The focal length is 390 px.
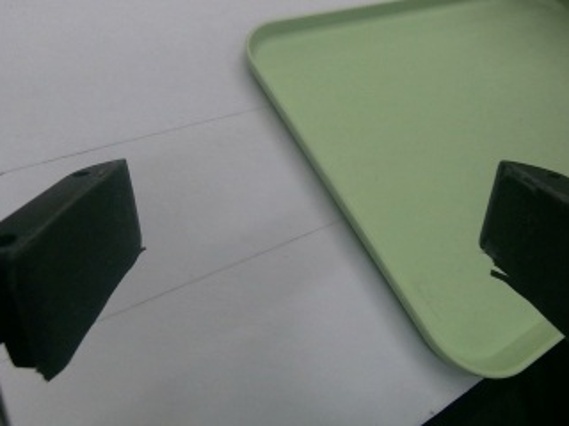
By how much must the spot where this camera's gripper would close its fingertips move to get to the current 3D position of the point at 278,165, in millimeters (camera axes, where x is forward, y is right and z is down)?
(122, -8, -23)

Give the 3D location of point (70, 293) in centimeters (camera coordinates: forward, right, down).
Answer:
(6.9, -3.9, 1.5)

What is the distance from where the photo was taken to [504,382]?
19.2 cm

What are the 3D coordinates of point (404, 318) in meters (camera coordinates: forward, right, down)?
(0.199, 0.062, 0.054)

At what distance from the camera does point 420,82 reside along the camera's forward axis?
0.292m

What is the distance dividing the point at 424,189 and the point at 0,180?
23.5cm

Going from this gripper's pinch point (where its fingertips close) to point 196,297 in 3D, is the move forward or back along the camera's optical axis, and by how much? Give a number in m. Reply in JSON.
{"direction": "forward", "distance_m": 0.074}

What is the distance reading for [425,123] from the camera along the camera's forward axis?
271 millimetres

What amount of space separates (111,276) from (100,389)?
102 millimetres

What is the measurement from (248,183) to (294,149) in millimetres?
40

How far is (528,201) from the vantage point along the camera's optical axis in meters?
0.082

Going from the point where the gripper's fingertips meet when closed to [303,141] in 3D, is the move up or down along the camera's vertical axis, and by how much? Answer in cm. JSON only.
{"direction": "up", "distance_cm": 3.9}

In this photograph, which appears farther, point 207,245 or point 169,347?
point 207,245

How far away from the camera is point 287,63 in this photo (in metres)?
0.272

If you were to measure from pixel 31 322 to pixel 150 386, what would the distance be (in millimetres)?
114

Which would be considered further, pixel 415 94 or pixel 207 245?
pixel 415 94

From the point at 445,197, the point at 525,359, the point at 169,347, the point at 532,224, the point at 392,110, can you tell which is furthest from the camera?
the point at 392,110

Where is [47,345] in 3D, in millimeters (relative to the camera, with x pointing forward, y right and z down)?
(65, -40, 22)

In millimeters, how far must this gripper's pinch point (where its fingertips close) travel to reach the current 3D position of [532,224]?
55

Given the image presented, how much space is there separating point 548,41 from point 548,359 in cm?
30.6

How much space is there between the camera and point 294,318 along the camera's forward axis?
7.37 inches

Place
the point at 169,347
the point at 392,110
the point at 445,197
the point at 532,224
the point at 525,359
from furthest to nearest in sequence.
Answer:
the point at 392,110 > the point at 445,197 > the point at 525,359 > the point at 169,347 > the point at 532,224

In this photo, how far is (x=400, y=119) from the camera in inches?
10.55

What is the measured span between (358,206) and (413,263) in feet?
0.145

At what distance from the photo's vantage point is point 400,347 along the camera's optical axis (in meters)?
0.191

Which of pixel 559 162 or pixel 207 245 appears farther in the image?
pixel 559 162

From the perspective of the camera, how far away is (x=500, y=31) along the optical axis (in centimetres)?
35.1
